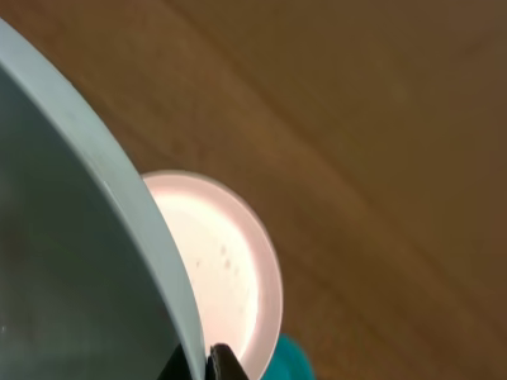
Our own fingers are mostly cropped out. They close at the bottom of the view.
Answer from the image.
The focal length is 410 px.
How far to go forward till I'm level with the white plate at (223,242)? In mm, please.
Projected onto the approach axis, the distance from the fingertips to the white plate at (223,242) comes to 217 mm.
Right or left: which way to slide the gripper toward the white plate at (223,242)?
To bring the tool in line with the white plate at (223,242), nudge it right.
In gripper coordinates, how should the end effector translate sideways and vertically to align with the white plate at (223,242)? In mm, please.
To center the white plate at (223,242) on the tool axis, the gripper moves 16 mm to the right and 84 mm down.
